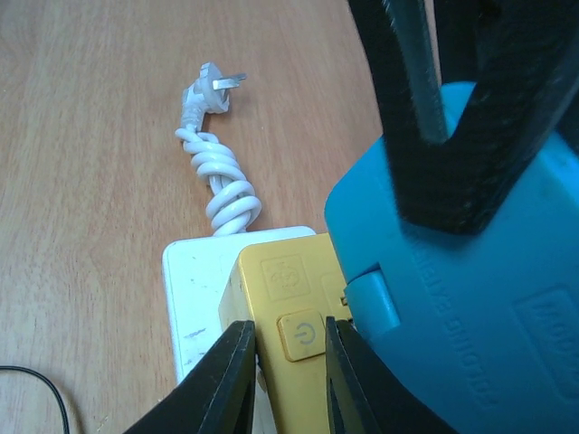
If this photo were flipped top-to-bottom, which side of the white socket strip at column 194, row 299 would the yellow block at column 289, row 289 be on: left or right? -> right
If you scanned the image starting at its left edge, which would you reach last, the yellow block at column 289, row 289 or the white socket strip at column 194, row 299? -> the yellow block
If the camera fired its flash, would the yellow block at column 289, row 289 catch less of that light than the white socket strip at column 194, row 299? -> no
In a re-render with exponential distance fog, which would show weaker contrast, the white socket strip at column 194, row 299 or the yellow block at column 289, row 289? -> the white socket strip
